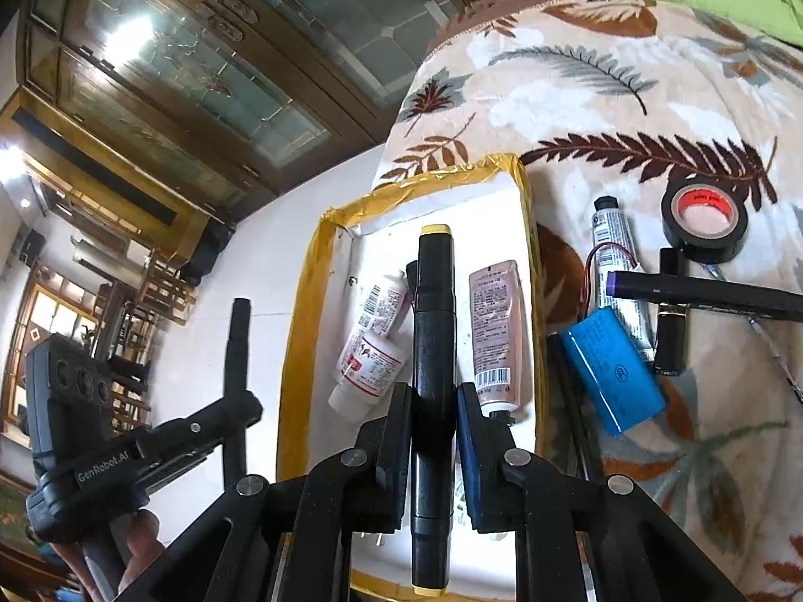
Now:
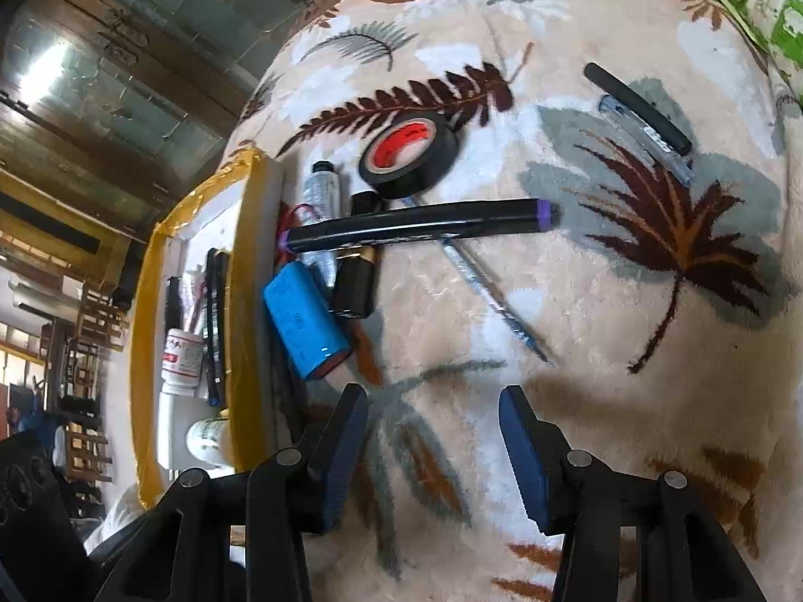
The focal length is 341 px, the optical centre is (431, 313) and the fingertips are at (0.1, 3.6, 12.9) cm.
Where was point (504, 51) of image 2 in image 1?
[755, 135]
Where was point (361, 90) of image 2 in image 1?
[617, 125]
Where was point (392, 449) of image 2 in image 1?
[697, 495]
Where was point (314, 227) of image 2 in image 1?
[646, 278]
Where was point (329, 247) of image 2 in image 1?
[655, 301]
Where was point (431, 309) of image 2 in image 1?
[738, 376]
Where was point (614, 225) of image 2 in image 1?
out of view
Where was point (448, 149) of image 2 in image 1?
[744, 229]
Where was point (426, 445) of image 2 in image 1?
[726, 492]
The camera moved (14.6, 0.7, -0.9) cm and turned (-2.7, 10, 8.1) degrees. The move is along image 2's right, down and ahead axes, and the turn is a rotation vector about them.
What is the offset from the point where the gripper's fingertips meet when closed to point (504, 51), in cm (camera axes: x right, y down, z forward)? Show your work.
Match in image 1: (755, 135)
Lens distortion: too large to triangulate
Estimated depth ≈ 17.8 cm
Right of the camera ≈ 5.0 cm
Down from the camera ≈ -17.9 cm
From the fingertips = (right, down, depth) - fingertips = (5.0, -17.9, 17.8) - (0.1, 3.6, 12.9) = (4.9, -21.5, 4.9) cm
Would closing now pinch that exact spot? no
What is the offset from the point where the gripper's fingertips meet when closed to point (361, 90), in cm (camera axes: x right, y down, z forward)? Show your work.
Match in image 1: (617, 125)
Lens distortion: too large to triangulate
Estimated depth ≈ 23.7 cm
Right of the camera ≈ -5.8 cm
Down from the camera ≈ -18.7 cm
From the fingertips = (right, down, depth) - fingertips = (-5.8, -18.7, 23.7) - (0.1, 3.6, 12.9) = (-5.9, -22.3, 10.8) cm
Would closing now pinch that exact spot? no
